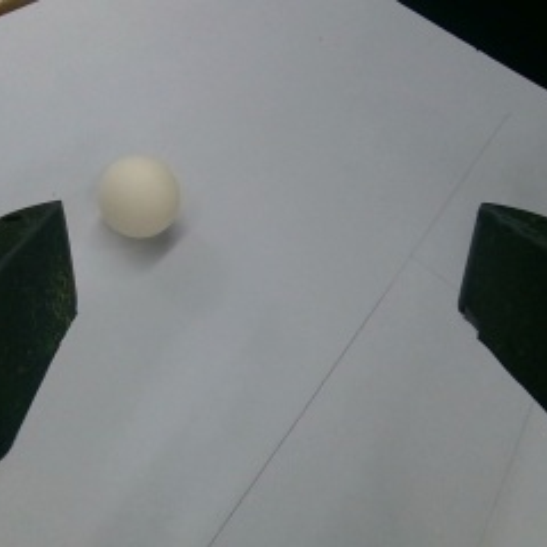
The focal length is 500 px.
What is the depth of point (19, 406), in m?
0.081
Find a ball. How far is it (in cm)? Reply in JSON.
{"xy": [137, 199], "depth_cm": 22.8}
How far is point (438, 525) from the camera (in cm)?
21.0
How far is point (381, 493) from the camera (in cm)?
21.2
